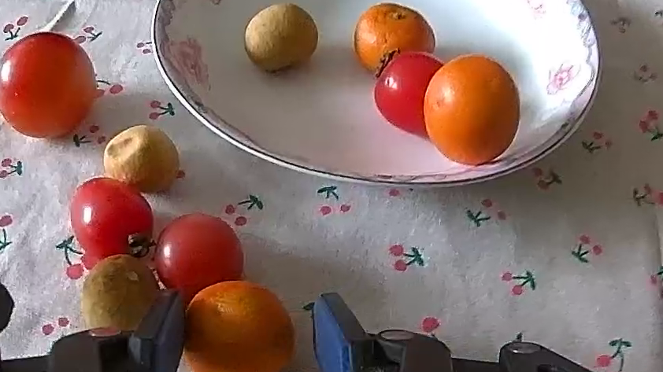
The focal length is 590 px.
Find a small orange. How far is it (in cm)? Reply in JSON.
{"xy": [238, 334], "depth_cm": 13.3}
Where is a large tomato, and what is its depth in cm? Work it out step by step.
Pixel: (44, 85)
Edges: (24, 134), (68, 36)
Span in the image = √((68 − 24)² + (134 − 36)²) = 107 px
Physical span ≈ 4.3 cm
Depth = focal length × physical span ÷ span in the image = 590 × 4.3 ÷ 107 = 23.7 cm
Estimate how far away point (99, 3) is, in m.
0.294
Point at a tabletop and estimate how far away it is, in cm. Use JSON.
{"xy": [636, 253], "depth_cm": 18.1}
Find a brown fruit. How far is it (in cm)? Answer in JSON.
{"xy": [118, 293], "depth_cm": 16.9}
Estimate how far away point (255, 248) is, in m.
0.200
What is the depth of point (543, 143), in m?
0.178
